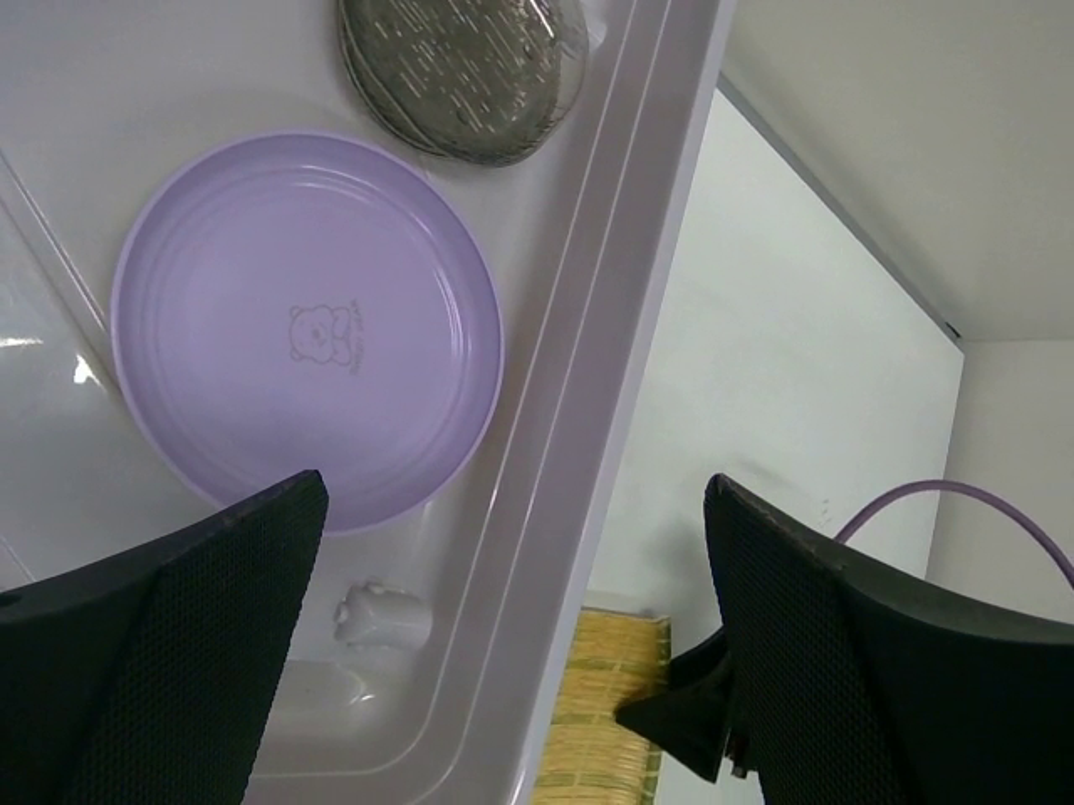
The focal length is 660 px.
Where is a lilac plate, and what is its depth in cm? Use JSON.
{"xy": [307, 314], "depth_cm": 34.3}
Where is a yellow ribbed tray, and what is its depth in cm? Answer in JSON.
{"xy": [594, 762], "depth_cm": 49.0}
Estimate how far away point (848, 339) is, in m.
0.717
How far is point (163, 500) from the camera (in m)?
0.311
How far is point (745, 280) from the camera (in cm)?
59.7
